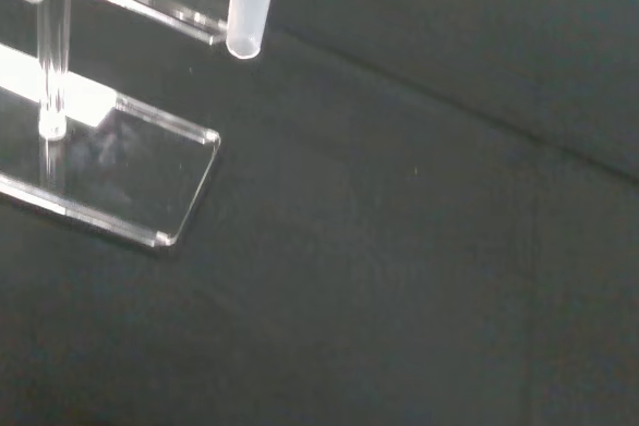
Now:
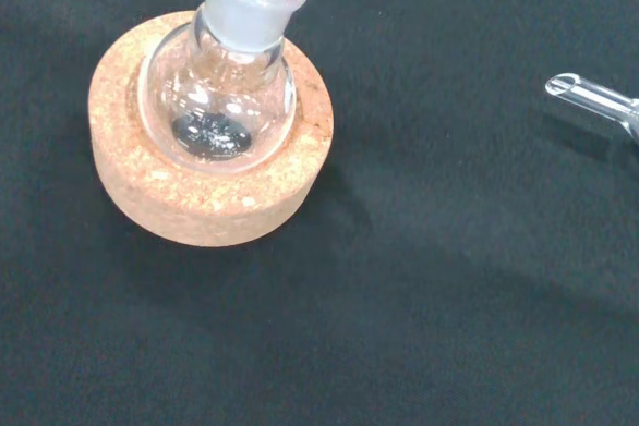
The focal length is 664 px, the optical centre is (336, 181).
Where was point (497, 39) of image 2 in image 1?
[314, 400]
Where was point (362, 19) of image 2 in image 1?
[205, 391]
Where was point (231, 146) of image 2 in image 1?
out of view
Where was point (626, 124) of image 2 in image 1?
out of view
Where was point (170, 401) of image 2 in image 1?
out of view
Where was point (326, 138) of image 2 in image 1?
out of view
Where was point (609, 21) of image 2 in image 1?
[410, 373]
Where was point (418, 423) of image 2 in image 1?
out of view
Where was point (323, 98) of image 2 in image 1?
out of view
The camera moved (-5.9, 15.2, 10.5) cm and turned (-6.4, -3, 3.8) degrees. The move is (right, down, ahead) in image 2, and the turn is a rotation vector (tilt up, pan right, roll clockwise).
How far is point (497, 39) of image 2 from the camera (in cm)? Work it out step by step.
In image 1: (314, 400)
Lens distortion: small
Without the rotation = (314, 400) rotated by (6.4, 3, -3.8) degrees = (361, 320)
Parallax in y = 320 - 39 = 281 px
Pixels from centre = 320 - 181 = 139 px
Depth = (focal length * move down - pixels from centre * move ahead) / parallax = (664 * 15.2 - 139 * 10.5) / 281 = (10092.8 - 1459.5) / 281 = 8633.3 / 281 = 30.7 cm
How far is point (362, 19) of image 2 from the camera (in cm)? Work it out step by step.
In image 1: (205, 391)
Lens distortion: small
Without the rotation = (205, 391) rotated by (6.4, 3, -3.8) degrees = (255, 317)
Parallax in y = 317 - 19 = 298 px
Pixels from centre = 317 - 181 = 136 px
Depth = (focal length * move down - pixels from centre * move ahead) / parallax = (664 * 15.2 - 136 * 10.5) / 298 = (10092.8 - 1428) / 298 = 8664.8 / 298 = 29.1 cm
